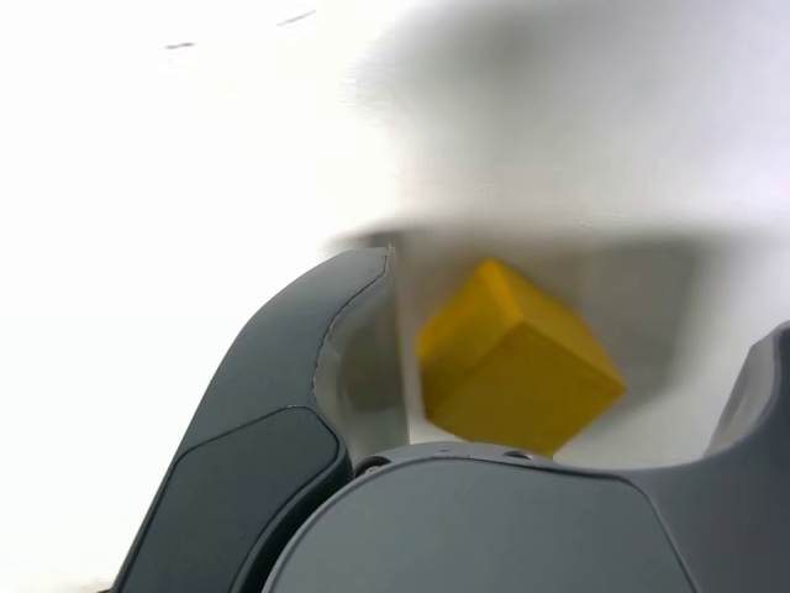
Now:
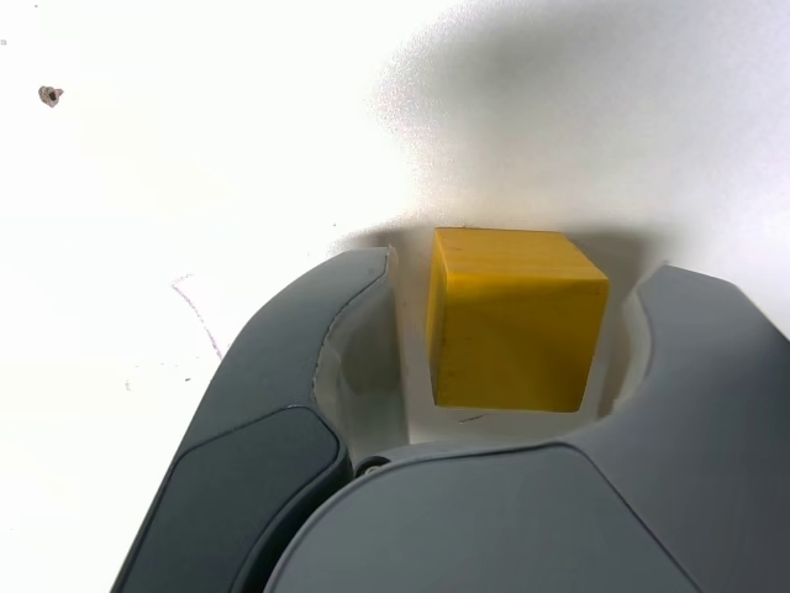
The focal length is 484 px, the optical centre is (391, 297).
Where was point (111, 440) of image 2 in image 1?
out of view
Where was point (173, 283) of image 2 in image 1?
out of view
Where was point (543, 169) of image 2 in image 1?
out of view
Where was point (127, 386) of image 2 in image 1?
out of view
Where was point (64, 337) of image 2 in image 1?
out of view
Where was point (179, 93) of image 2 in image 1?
out of view
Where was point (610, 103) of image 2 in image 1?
out of view
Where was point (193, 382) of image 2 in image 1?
out of view
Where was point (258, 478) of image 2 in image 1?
on the gripper
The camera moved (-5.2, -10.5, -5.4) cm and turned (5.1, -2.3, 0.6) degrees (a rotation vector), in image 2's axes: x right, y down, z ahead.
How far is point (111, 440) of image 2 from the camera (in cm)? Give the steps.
Match in image 1: out of view, so can't triangulate
Estimated depth: about 18.3 cm
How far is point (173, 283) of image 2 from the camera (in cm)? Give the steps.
Match in image 1: out of view, so can't triangulate
Estimated depth: about 15.6 cm
